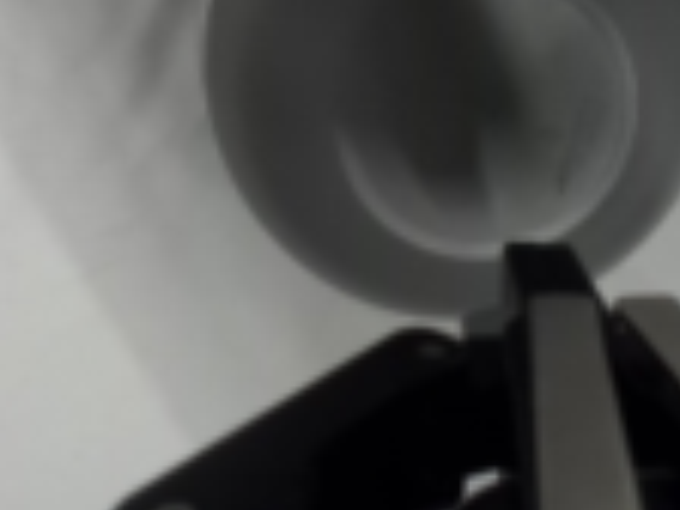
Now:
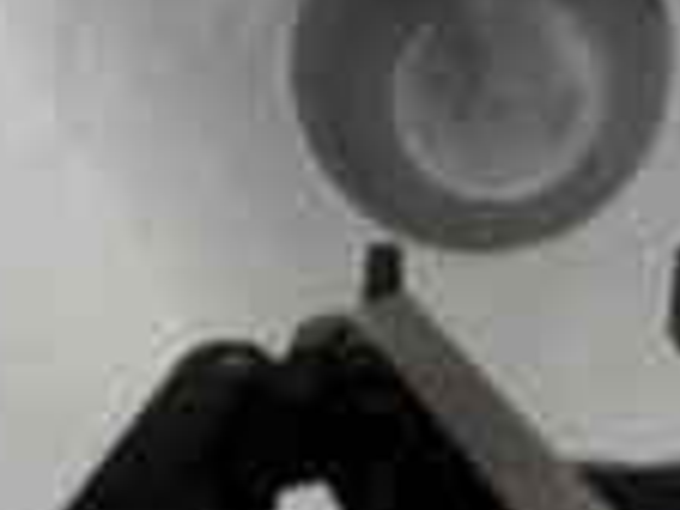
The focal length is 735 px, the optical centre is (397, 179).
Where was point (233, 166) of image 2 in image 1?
[133, 196]
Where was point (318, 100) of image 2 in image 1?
[235, 114]
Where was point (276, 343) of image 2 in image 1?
[196, 417]
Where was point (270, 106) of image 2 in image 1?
[179, 117]
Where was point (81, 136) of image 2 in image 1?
out of view
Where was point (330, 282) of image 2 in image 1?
[265, 341]
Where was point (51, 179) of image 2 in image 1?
out of view
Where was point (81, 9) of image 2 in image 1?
out of view
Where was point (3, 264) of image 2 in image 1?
out of view
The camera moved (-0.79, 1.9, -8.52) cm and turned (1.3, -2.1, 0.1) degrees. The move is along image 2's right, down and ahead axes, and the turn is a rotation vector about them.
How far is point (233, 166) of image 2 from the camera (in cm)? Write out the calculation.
Match in image 1: (133, 196)
Lens distortion: small
With the camera's turn undone = (133, 196) rotated by (-1.3, 2.1, -0.1) degrees = (163, 213)
Disparity in x = 163 - 233 = -70 px
Pixels from centre = 163 - 397 = -234 px
Depth = (focal length * move right - pixels from centre * move ahead) / disparity = (735 * (-0.79) - (-234) * (-8.52)) / (-70) = (-580.65 - 1993.68) / (-70) = -2574.33 / (-70) = 36.8 cm
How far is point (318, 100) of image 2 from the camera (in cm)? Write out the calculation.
Match in image 1: (235, 114)
Lens distortion: small
With the camera's turn undone = (235, 114) rotated by (-1.3, 2.1, -0.1) degrees = (263, 131)
Disparity in x = 263 - 318 = -55 px
Pixels from centre = 263 - 397 = -134 px
Depth = (focal length * move right - pixels from centre * move ahead) / disparity = (735 * (-0.79) - (-134) * (-8.52)) / (-55) = (-580.65 - 1141.68) / (-55) = -1722.33 / (-55) = 31.3 cm
